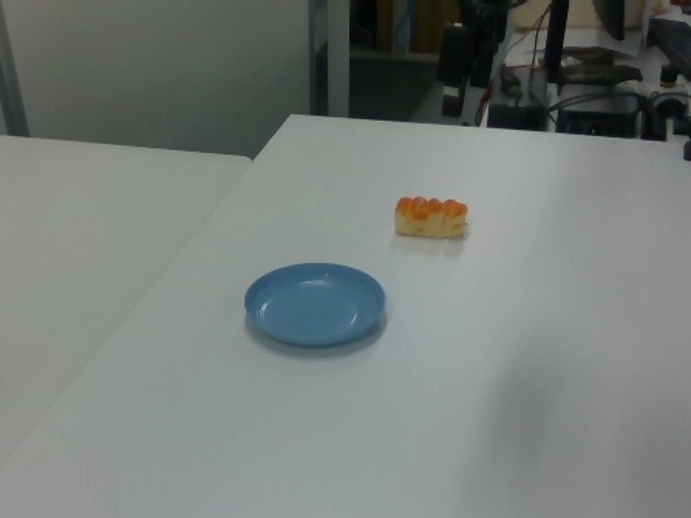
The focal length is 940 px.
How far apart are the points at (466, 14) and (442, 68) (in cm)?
5.9
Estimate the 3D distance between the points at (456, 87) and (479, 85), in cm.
10.7
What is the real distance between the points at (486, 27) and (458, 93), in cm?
7.2
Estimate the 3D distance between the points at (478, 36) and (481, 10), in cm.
2.8
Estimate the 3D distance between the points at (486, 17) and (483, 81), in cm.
10.2
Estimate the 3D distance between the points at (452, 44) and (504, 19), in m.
0.13
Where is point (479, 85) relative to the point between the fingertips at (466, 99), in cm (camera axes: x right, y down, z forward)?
2.3, -2.4, 2.8
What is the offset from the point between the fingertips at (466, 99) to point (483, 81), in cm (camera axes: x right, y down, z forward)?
2.5, -2.8, 2.3
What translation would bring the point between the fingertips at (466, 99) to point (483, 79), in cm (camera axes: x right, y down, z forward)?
2.5, -3.0, 2.2
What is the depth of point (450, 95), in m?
1.02
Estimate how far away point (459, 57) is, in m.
0.98
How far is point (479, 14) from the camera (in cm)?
98.4
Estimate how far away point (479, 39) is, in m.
1.00
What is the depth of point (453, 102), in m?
1.02
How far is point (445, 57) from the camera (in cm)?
98.4
